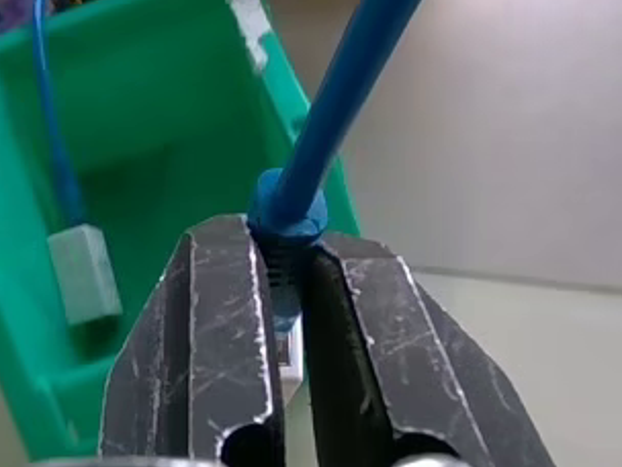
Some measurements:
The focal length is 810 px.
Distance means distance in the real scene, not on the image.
distance from point [70, 242] to point [508, 29]? 21.9 cm
distance from point [563, 275] to point [256, 373]? 23.3 cm
distance from point [543, 205] to point [37, 154]? 19.2 cm
depth of point [37, 154] 31.0 cm
Depth-wise, which is further back, point [70, 242] or point [449, 408]? Point [70, 242]
Guess how far point [508, 29] is from the lens. 37.3 cm
Quick one: depth of point [256, 373]? 6.7 cm
Looking at this photo, what's the depth of point [563, 275]? 28.2 cm
